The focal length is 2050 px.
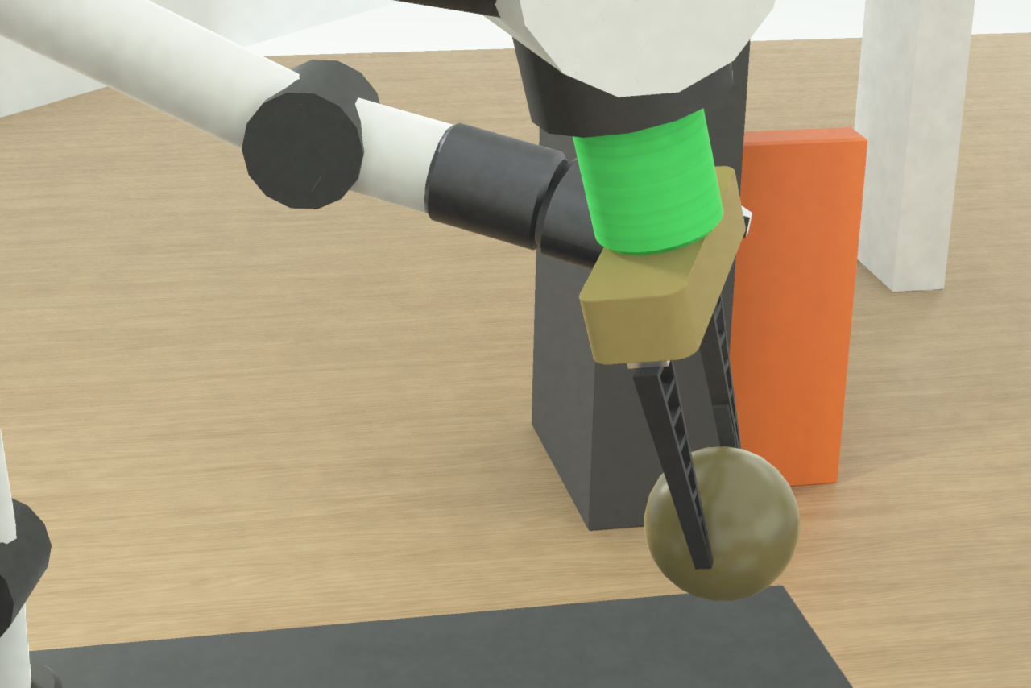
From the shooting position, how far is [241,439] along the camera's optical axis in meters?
3.256

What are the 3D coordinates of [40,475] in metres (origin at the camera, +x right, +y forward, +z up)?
(-0.724, 3.119, -0.201)

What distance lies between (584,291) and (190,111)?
30.8cm

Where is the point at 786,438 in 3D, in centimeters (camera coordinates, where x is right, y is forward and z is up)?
(41.1, 310.2, -14.4)

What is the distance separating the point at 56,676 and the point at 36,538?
89mm

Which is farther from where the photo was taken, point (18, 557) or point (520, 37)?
point (18, 557)

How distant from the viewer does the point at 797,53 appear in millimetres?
5692

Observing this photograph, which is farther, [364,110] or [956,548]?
[956,548]

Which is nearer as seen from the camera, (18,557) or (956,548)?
(18,557)

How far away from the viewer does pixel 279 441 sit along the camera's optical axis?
127.97 inches

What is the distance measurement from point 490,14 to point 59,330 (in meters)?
3.024

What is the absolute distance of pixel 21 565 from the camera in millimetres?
1087

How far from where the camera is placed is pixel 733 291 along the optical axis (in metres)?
2.888

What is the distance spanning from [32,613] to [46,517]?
0.928ft

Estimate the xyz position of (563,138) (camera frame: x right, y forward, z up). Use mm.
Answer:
(70, 2990, 301)

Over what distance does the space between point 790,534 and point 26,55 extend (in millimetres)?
4359

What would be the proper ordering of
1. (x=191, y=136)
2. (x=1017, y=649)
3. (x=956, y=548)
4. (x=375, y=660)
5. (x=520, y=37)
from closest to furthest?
(x=520, y=37)
(x=375, y=660)
(x=1017, y=649)
(x=956, y=548)
(x=191, y=136)

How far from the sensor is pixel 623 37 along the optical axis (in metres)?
0.726

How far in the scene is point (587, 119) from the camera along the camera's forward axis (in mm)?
764

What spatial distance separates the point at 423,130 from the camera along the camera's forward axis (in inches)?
39.96

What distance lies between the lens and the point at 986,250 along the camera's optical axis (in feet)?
13.730

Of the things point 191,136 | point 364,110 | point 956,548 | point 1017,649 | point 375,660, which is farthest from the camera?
point 191,136

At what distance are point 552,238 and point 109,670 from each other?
16.67 inches
